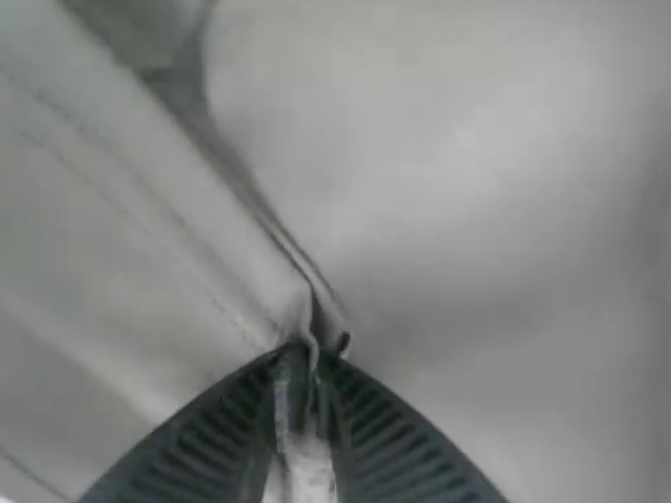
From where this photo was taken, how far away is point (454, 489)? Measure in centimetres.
8.7 centimeters
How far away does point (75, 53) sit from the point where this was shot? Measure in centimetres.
11.7 centimeters
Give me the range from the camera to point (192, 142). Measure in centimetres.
12.5 centimeters
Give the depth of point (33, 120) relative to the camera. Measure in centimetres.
12.2 centimeters
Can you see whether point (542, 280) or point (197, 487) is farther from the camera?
point (542, 280)
